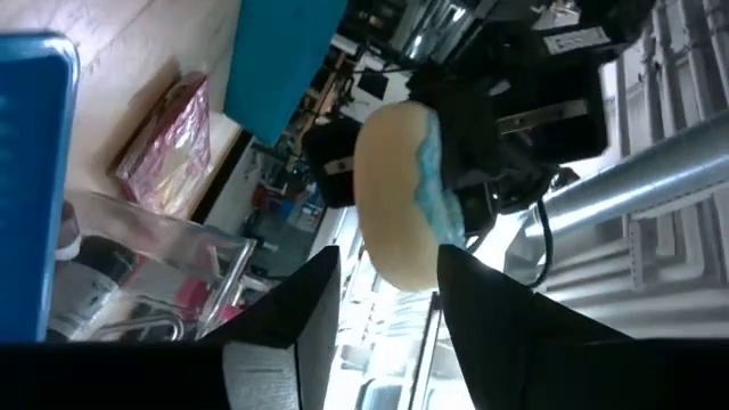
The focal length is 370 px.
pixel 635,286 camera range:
226.3 centimetres
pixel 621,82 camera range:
295.2 centimetres
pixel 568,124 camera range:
22.2 centimetres
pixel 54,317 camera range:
19.8 centimetres
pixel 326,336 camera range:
8.1 centimetres
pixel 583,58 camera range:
19.9 centimetres
